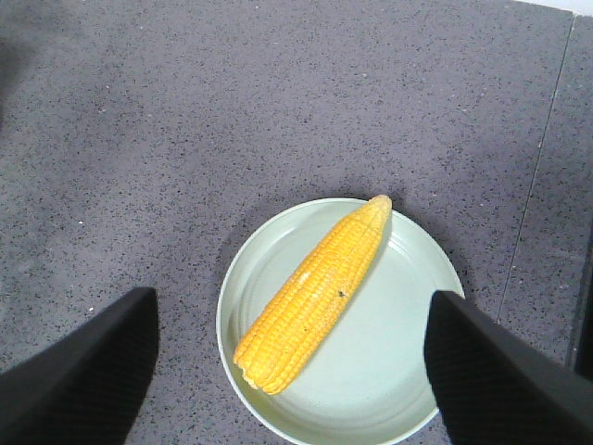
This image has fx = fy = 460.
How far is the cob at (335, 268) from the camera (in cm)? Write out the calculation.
Actual size: about 18.0 cm
Edges: (249, 384), (388, 198)
Apparent size = sqrt((388 - 249)^2 + (384 - 198)^2) = 232 px
Distance = focal length * actual size / apparent size = 460 * 18.0 / 232 = 35.7 cm
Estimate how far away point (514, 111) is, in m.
0.445
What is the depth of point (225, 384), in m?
0.374
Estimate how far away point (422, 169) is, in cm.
43.2
